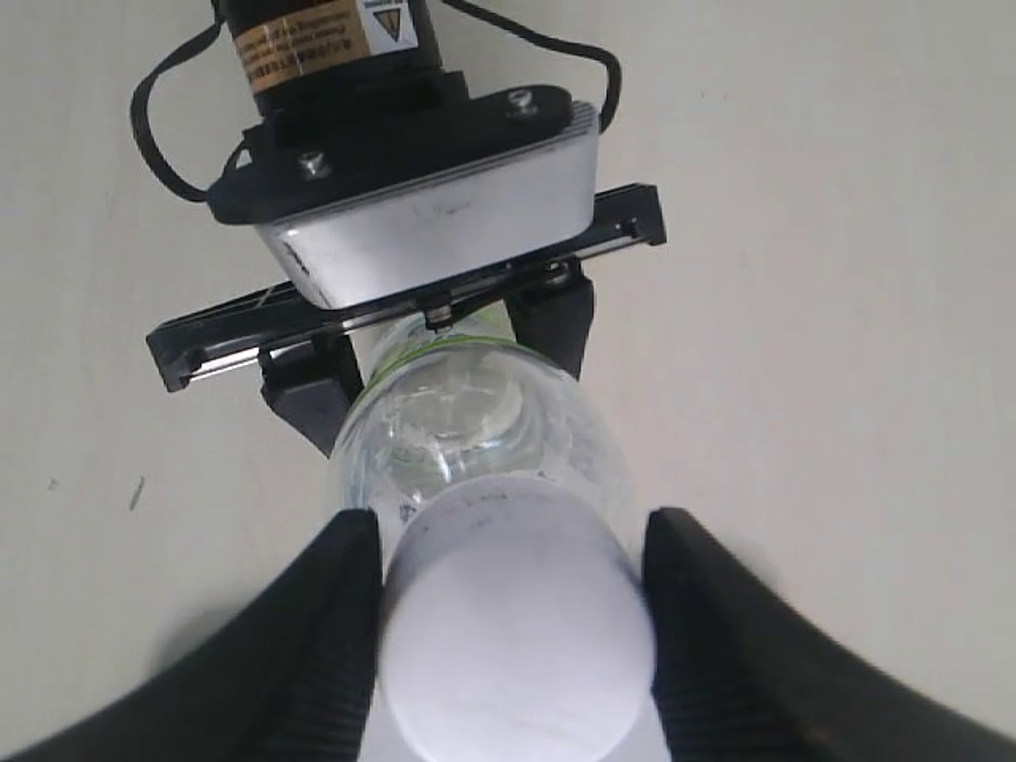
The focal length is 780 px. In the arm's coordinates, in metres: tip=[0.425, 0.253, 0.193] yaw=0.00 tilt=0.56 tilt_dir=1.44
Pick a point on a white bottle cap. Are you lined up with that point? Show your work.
White bottle cap: at (515, 627)
Where the gripper would land: (515, 570)
Error right in the picture ≈ -0.002 m
Error up in the picture ≈ -0.005 m
Picture right, in the arm's axes = (cos(yaw), sin(yaw)) = (cos(0.00), sin(0.00)) = (1.000, 0.000)
Picture up, in the arm's axes = (-sin(yaw), cos(yaw)) = (0.000, 1.000)
Move = error right * picture right + error up * picture up = -0.002 * (1.000, 0.000) + (-0.005) * (0.000, 1.000) = (-0.002, -0.005) m
New position = tip + move = (0.425, 0.253) + (-0.002, -0.005) = (0.423, 0.248) m
Length of the move = sqrt((-0.002)^2 + (-0.005)^2) = 0.005 m
Lined up (within 0.02 m)? 0.005 < 0.02, so yes
